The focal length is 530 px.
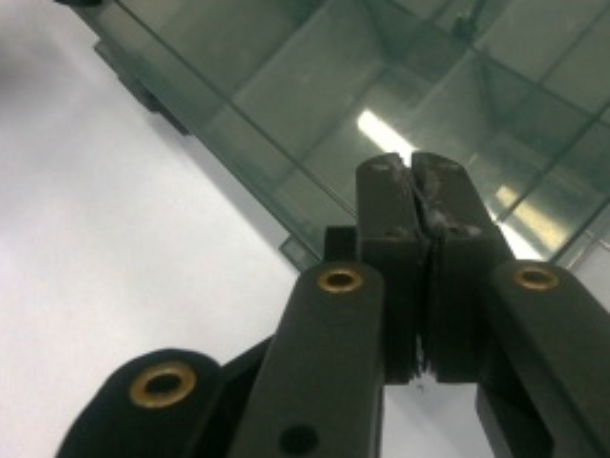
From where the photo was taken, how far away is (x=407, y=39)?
0.16m

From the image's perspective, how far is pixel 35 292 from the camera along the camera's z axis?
22.5 centimetres

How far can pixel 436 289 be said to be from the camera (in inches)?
3.15

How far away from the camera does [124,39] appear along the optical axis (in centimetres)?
18.5

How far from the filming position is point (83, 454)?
0.179ft

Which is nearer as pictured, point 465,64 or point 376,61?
point 465,64

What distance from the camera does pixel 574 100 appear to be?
0.15 metres

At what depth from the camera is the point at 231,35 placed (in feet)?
0.65

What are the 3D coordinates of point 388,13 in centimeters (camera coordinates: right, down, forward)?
(2.5, -6.5, 15.4)

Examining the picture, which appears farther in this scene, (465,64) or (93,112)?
(93,112)

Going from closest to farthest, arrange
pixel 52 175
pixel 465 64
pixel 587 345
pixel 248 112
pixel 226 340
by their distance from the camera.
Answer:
pixel 587 345
pixel 465 64
pixel 248 112
pixel 226 340
pixel 52 175

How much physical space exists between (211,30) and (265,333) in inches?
4.26

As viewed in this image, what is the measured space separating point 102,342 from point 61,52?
15.9cm

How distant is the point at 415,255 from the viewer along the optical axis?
80 mm

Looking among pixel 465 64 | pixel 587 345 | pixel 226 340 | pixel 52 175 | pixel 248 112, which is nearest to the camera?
pixel 587 345

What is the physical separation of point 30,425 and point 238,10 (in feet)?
0.55

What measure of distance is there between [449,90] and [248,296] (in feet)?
0.31

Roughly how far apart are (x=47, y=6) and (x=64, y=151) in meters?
0.11

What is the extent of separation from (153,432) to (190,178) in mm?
163

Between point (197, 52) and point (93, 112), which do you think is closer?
point (197, 52)

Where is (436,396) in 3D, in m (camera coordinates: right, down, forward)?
(0.037, 0.046, 0.144)

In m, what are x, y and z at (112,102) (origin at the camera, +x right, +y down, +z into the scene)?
(-0.086, -0.057, 0.247)

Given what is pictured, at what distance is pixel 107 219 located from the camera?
22.2cm
